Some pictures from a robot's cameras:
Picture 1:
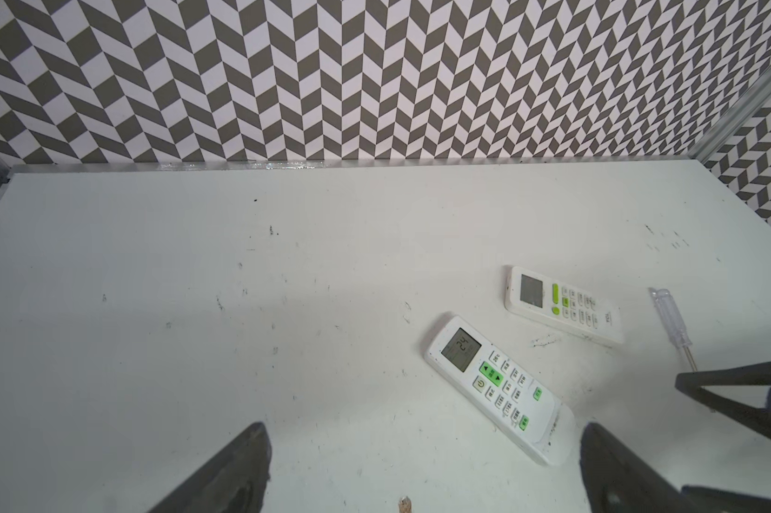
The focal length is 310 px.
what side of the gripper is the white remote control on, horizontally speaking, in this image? Right
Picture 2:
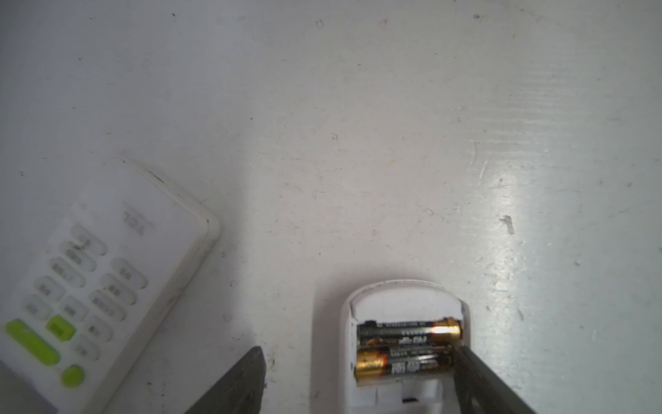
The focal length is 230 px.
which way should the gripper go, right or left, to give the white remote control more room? Right
